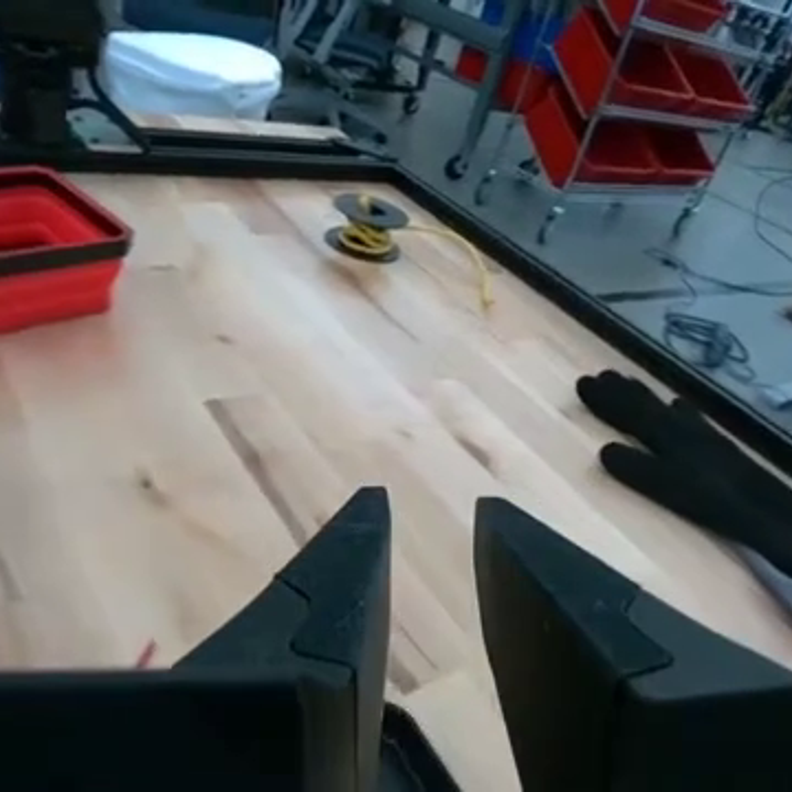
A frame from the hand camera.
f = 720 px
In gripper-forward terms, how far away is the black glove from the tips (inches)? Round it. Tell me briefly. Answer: 11 inches or so.
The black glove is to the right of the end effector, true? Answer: yes
